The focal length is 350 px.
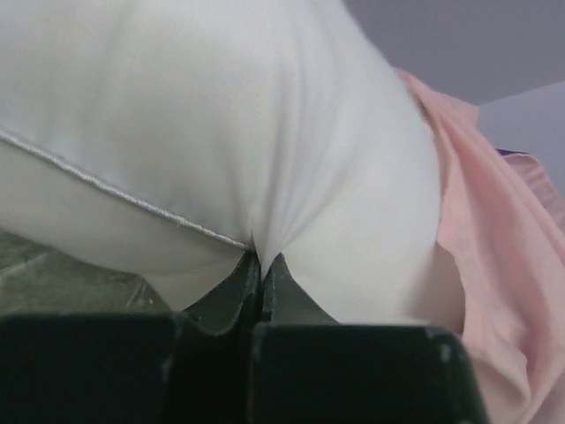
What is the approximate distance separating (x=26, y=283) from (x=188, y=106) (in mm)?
221

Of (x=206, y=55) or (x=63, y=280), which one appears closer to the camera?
(x=206, y=55)

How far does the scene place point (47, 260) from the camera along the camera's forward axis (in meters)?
0.27

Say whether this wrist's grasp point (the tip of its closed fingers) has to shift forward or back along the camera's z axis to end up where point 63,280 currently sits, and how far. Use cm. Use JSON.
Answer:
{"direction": "forward", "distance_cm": 12.9}

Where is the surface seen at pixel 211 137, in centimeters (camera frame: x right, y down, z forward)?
(-2.9, -3.2, 14.4)

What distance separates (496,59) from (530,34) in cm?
6.6

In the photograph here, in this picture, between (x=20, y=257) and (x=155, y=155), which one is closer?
(x=155, y=155)

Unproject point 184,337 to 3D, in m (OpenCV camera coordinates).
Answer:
(-0.011, 0.014, 0.039)

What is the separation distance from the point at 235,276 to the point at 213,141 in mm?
64

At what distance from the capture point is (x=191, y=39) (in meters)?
0.14

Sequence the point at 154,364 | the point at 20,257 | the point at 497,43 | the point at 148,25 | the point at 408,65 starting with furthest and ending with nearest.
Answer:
the point at 408,65 → the point at 497,43 → the point at 20,257 → the point at 148,25 → the point at 154,364

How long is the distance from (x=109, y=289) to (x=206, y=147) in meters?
0.22

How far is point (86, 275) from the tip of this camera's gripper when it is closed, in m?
0.21

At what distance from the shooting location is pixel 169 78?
0.14 meters

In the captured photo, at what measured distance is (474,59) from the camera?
2.064ft

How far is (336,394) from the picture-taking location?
29 millimetres

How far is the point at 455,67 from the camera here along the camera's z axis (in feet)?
2.15

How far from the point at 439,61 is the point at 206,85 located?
64.2 centimetres

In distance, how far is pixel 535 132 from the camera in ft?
2.24

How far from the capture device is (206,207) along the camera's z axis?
14.8 centimetres

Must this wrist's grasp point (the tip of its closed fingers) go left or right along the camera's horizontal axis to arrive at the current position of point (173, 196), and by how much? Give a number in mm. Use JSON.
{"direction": "left", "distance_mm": 40}

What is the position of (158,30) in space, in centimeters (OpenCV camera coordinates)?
(-4.9, -7.4, 13.8)

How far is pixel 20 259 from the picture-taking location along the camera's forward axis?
261 millimetres

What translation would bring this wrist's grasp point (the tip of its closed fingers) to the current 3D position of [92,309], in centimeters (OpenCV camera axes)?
(-15.4, 6.3, 14.1)

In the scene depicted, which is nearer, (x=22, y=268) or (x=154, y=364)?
(x=154, y=364)

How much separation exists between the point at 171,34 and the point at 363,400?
0.15m

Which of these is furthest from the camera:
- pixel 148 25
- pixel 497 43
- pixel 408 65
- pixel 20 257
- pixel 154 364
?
pixel 408 65
